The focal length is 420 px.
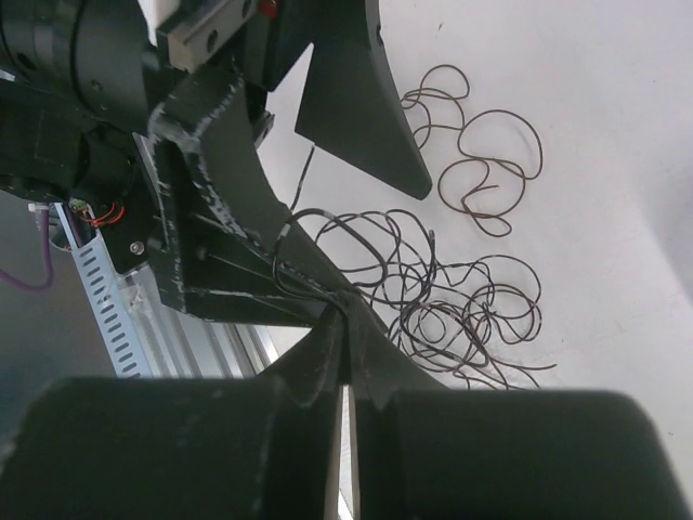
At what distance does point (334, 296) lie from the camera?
0.14 meters

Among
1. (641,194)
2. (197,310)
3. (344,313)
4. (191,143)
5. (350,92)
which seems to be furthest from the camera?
(641,194)

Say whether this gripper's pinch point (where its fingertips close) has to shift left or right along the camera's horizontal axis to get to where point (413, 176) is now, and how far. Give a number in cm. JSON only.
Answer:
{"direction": "right", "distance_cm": 3.5}

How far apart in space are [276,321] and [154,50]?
0.10 metres

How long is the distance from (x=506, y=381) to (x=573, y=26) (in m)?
0.30

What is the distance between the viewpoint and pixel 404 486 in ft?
0.10

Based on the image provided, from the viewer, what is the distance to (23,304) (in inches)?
18.30

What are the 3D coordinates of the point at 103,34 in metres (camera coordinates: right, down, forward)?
(-0.075, -0.071, 0.128)

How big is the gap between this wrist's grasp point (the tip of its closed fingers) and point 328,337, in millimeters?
45

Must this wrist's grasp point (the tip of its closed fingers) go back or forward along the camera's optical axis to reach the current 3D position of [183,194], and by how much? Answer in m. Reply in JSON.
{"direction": "back", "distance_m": 0.035}

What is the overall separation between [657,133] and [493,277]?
0.17 metres

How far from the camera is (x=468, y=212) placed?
35.9 centimetres

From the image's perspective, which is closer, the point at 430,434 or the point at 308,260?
the point at 430,434

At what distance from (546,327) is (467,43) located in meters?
0.26

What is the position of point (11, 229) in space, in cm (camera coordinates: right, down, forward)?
(-38.5, -4.2, 47.8)

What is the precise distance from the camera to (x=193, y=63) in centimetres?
11.0

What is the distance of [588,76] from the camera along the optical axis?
348 millimetres

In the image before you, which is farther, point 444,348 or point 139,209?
point 139,209

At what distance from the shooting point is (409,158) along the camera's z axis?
209mm

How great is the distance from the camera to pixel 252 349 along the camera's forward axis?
39.4 centimetres

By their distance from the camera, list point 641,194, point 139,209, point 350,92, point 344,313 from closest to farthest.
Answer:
point 344,313
point 350,92
point 641,194
point 139,209

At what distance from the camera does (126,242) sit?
42.5 cm

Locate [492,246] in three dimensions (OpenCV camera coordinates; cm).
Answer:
(12.1, -1.6, 35.4)

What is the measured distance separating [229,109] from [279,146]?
320mm

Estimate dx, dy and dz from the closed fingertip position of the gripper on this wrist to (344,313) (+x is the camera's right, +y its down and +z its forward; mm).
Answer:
(0, -3, -22)

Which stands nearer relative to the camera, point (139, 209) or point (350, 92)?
point (350, 92)

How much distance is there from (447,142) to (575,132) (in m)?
0.10
